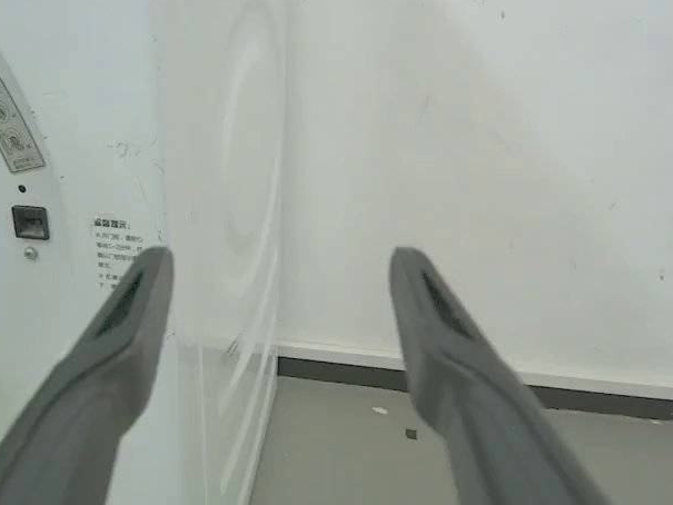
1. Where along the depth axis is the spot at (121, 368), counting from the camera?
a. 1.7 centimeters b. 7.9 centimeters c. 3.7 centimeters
b.
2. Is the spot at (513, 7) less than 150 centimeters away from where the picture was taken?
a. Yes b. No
a.
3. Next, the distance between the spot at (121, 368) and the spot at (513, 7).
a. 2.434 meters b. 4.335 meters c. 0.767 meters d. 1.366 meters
c.
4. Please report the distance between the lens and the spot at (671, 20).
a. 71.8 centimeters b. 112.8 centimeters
a.
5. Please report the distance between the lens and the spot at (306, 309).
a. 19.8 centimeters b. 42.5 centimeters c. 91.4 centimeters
c.
